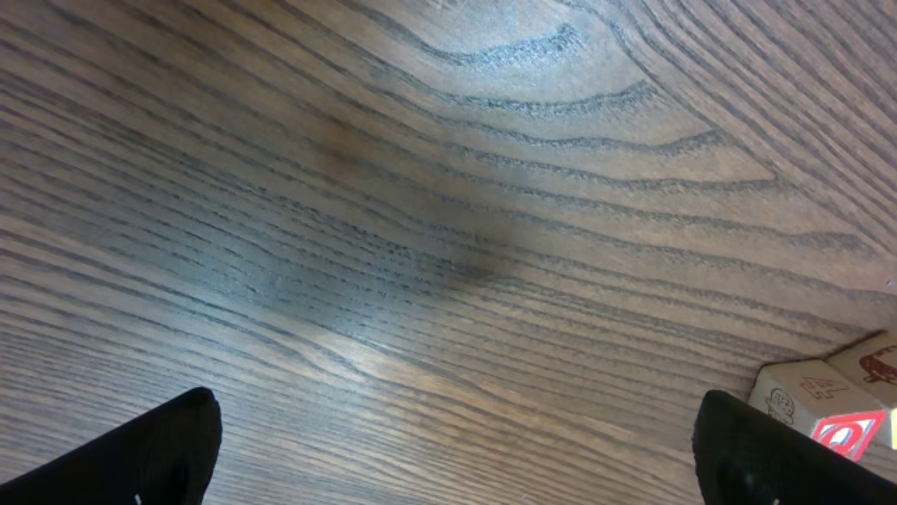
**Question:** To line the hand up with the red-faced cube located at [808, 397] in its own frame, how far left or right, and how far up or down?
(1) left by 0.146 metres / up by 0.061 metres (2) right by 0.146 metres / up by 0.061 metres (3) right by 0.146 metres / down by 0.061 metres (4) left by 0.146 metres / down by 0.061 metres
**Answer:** 3

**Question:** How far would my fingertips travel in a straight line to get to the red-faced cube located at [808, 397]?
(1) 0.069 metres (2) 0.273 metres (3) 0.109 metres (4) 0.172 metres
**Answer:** 4

